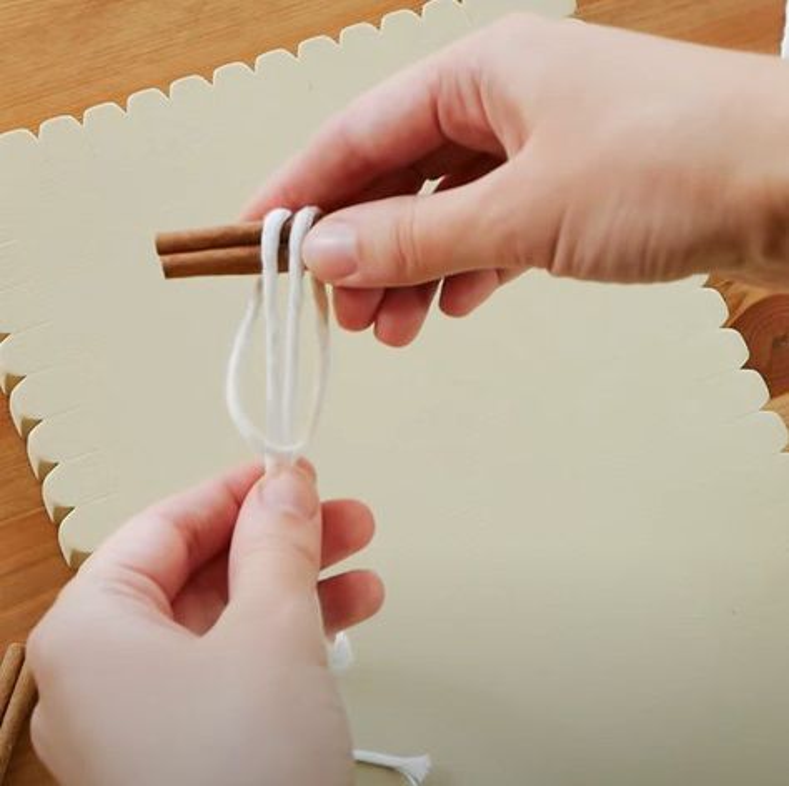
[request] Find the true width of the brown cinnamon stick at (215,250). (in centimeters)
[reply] 1.3 cm
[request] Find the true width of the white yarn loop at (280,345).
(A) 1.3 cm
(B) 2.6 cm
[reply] (B)
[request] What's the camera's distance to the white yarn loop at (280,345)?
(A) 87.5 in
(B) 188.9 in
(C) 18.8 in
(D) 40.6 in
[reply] (C)
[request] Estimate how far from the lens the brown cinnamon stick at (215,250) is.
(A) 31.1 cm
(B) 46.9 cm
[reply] (B)
